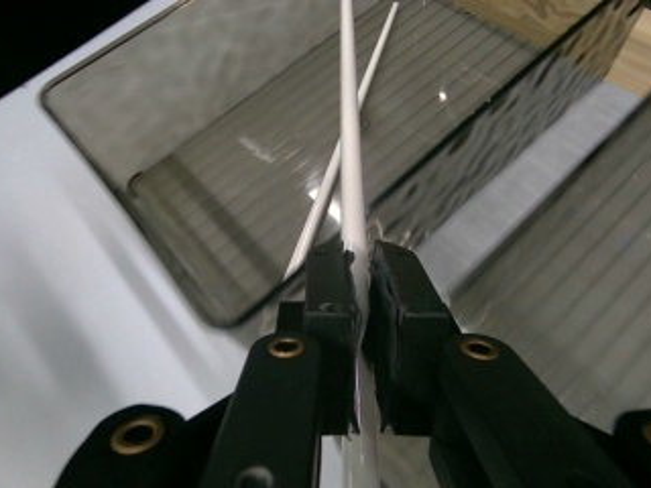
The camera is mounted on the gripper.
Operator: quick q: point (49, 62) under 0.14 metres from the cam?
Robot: no
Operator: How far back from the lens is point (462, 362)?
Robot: Somewhere near 6.6 centimetres.
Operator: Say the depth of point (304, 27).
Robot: 28.1 centimetres, roughly.
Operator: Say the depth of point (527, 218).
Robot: Its depth is about 22.4 centimetres.
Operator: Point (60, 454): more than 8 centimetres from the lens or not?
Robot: yes
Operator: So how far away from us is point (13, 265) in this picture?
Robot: That's 25.2 centimetres.
